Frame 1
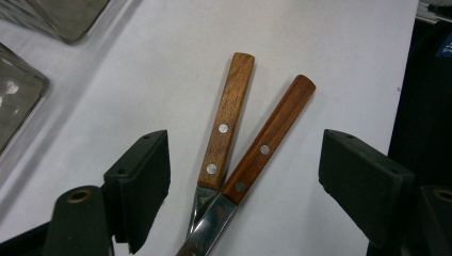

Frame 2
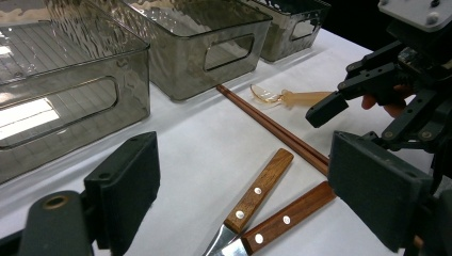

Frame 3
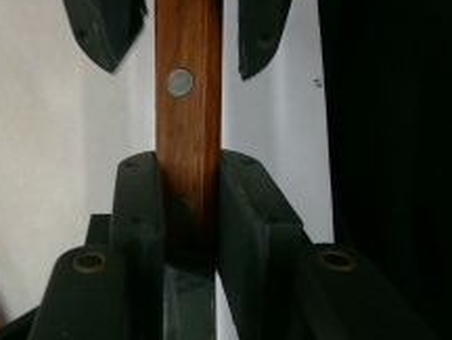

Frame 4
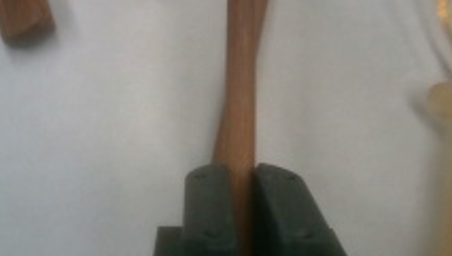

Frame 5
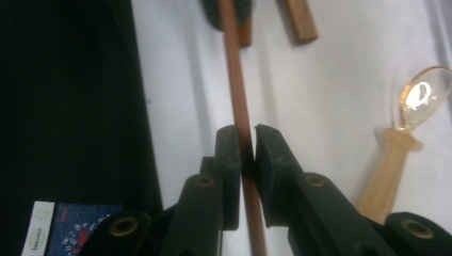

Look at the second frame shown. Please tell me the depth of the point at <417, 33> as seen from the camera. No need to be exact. 0.17 metres
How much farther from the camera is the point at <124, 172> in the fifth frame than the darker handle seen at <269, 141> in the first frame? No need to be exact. 0.02 metres
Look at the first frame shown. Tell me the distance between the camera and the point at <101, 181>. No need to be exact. 0.15 metres
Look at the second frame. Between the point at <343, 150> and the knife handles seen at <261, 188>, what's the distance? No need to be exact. 0.11 metres
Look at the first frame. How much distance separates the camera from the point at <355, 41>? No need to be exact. 0.18 metres
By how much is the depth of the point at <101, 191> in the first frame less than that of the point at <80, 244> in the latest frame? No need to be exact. 0.09 metres
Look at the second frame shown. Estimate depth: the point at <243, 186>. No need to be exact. 0.20 metres
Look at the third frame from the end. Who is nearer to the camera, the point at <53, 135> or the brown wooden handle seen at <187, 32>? the brown wooden handle seen at <187, 32>
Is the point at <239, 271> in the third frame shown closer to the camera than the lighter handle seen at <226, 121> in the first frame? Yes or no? yes
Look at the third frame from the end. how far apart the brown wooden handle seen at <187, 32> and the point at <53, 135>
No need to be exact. 0.09 metres
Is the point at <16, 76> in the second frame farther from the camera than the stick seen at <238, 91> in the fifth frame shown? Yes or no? yes
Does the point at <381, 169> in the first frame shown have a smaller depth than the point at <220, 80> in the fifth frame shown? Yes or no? yes
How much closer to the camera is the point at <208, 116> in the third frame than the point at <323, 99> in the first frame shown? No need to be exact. 0.08 metres
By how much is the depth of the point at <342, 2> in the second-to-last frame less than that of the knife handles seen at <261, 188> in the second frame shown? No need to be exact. 0.04 metres
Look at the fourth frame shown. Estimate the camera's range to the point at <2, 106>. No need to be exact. 0.14 metres
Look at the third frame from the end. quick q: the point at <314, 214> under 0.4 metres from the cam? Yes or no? yes
